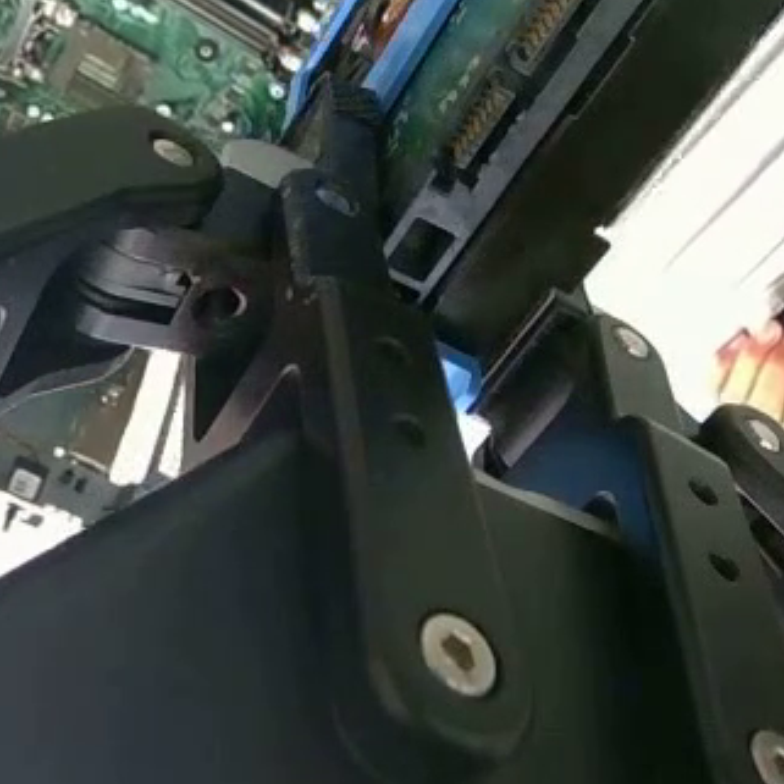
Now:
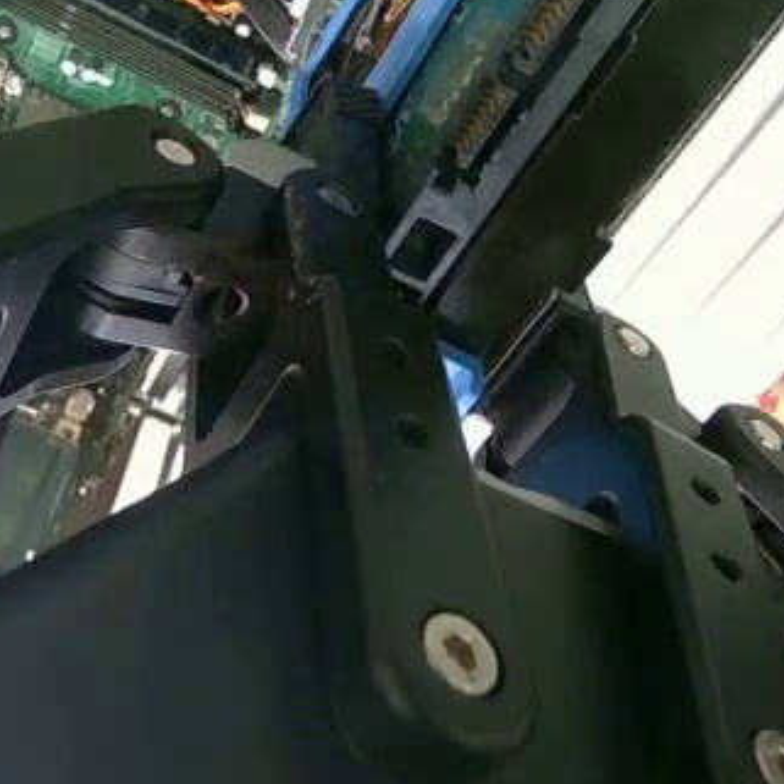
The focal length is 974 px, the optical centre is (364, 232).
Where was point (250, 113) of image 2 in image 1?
[286, 55]
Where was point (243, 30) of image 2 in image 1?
out of view
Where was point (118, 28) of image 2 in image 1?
out of view
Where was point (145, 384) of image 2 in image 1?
hidden
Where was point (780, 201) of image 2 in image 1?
[749, 167]
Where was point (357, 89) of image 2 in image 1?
on the gripper
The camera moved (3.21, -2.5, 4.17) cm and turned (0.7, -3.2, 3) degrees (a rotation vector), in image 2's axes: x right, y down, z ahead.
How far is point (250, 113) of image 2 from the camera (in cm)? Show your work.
In image 1: (286, 55)
Lens distortion: small
With the camera's turn undone = (286, 55) rotated by (-0.7, 3.2, -3) degrees = (332, 71)
Shift in x = 332 - 250 = 82 px
Pixels from centre = 332 - 364 = -32 px
Depth = (focal length · move right - pixels from centre · move ahead) / shift = (974 · 3.21 - (-32) · 4.17) / 82 = (3126.54 - (-133.44)) / 82 = 3259.98 / 82 = 39.8 cm
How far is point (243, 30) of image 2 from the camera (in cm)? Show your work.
In image 1: out of view, so can't triangulate
Depth ≈ 39.0 cm
